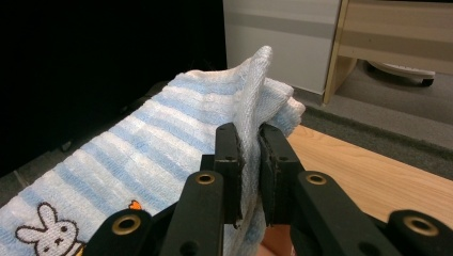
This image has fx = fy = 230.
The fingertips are 8.1 inches off the table.
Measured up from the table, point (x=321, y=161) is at 0.0 inches.
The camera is 11.0 inches above the table.
